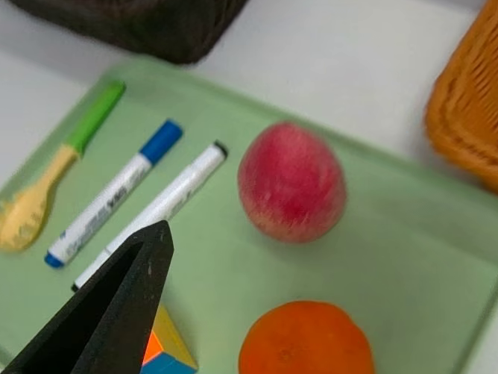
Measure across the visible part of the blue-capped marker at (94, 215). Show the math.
Real span ~ 14.3 cm
Edges: (49, 265), (177, 124)
Span in pixels = sqrt((177 - 49)**2 + (265 - 124)**2) = 190 px
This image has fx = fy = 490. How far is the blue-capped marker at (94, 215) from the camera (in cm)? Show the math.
Distance = focal length * real span / span in pixels = 490 * 14.3 / 190 = 36.9 cm
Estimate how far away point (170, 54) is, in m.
0.420
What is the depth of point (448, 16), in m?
0.414
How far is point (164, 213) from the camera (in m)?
0.357
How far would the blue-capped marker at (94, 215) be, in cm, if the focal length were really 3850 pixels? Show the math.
Distance = focal length * real span / span in pixels = 3850 * 14.3 / 190 = 289.8 cm
